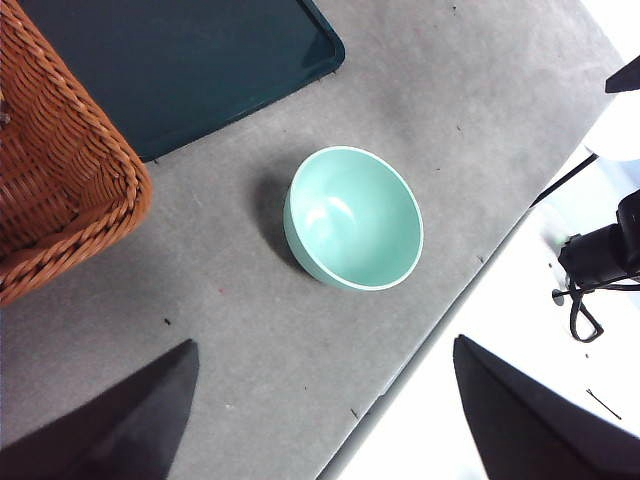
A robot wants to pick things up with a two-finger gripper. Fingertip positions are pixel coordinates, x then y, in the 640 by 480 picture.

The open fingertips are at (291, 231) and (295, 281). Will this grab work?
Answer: No

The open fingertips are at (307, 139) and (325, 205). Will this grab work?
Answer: Yes

